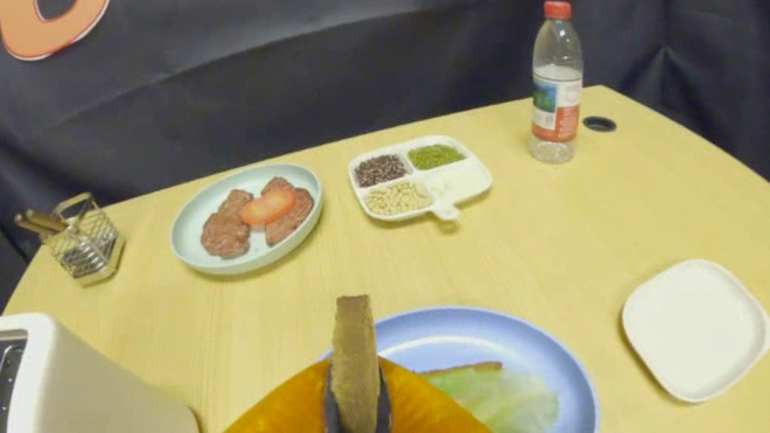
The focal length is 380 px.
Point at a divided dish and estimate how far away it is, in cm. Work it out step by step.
Location: (420, 177)
Endpoints: (358, 198), (486, 166)
Apparent size = √((486 − 358)² + (198 − 166)²) = 132 px
Actual size ≈ 16.6 cm
Depth = focal length × actual size ÷ apparent size = 380 × 16.6 ÷ 132 = 47.8 cm
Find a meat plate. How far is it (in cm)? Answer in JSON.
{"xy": [249, 216], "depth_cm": 44.3}
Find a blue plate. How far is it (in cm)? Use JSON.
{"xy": [482, 343], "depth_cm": 24.7}
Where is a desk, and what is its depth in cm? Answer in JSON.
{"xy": [546, 237], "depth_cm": 34.5}
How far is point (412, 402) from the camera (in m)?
0.10
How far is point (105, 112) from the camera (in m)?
0.59
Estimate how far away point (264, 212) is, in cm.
44.0
